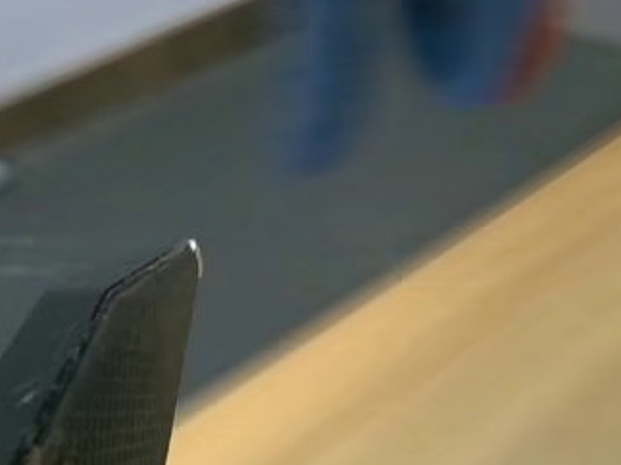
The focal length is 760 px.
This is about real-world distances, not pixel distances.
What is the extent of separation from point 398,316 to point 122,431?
17.0 centimetres

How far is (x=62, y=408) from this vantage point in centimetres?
6.6

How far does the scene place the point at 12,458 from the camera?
2.45 inches

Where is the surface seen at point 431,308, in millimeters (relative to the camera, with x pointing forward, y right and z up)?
(241, 39, -24)

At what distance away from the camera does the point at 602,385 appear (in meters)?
0.219

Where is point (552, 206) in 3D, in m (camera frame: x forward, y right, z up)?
(0.256, 0.084, 0.009)

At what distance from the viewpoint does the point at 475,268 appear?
0.247m

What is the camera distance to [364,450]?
8.60 inches

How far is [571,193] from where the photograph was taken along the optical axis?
0.259 m

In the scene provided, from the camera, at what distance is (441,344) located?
0.234 m

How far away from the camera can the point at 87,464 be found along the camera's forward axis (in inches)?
2.76

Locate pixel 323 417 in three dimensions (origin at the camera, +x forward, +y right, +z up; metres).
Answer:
(0.226, 0.004, -0.054)

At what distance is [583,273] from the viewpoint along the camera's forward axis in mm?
241
